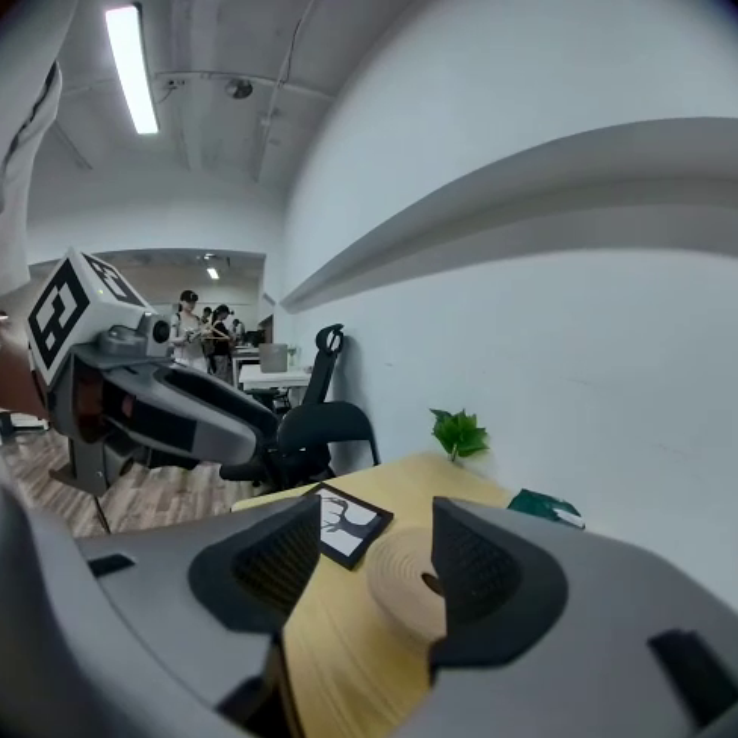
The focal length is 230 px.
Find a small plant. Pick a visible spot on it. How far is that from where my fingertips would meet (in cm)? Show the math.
Where the fingertips would meet: pixel (358, 494), depth ≈ 10.7 cm
Small plant: pixel (457, 434), depth ≈ 61.6 cm
Forward = object depth - fingertip depth = 61.6 - 10.7 = 50.9 cm
Right of the fingertips ≈ 24.4 cm
Down from the fingertips ≈ 8.2 cm
Total distance = √(forward² + right² + down²) = √(50.9² + 24.4² + 8.2²) = 57.0 cm
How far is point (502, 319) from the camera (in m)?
0.53
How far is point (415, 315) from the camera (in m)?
0.82
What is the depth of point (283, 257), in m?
2.42
